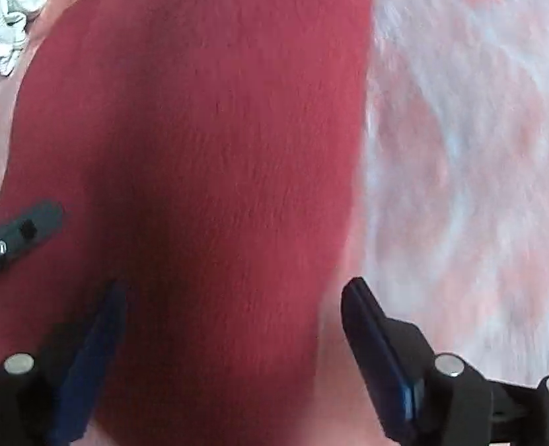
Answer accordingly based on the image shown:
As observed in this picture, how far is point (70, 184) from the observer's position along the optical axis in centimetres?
18.0

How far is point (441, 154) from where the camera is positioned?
12.7 centimetres

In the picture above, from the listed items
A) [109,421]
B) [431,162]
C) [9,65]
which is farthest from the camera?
[9,65]

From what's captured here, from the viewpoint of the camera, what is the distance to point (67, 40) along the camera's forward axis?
0.688ft

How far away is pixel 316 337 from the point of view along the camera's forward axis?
130 millimetres

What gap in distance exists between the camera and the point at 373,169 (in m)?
0.140

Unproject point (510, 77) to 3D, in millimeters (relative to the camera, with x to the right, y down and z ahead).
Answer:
(82, -47, 115)

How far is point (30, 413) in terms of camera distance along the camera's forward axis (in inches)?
2.51

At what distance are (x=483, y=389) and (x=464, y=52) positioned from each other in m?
0.112

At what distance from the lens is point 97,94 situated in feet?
0.576

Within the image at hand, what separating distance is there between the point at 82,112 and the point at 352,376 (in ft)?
0.555

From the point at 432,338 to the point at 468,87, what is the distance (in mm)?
84

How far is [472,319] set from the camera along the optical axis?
11.2cm

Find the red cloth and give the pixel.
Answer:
(205, 149)

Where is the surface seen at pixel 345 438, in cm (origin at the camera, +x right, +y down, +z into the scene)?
(2.6, 7.4, 12.5)

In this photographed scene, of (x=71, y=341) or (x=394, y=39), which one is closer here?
(x=71, y=341)

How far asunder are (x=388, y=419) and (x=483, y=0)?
0.144m

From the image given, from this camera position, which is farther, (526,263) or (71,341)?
(526,263)
